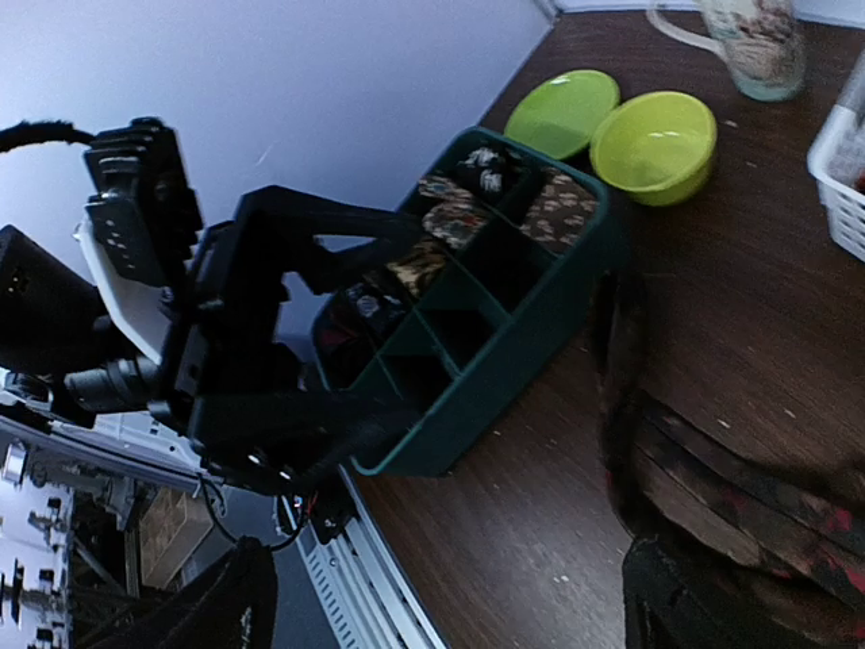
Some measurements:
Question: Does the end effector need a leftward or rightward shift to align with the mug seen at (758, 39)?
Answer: That's right.

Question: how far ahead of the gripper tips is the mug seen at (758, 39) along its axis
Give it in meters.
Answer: Approx. 0.264 m.

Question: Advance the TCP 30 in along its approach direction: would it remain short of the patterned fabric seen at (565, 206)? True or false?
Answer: False.

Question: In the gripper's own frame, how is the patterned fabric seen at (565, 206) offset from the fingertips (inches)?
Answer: It's 3.8 in right, 1.2 in up and 11.5 in forward.

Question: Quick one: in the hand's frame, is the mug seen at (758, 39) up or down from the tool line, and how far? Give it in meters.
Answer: The gripper's vertical error to the mug seen at (758, 39), expressed in its own frame, is 0.191 m up.

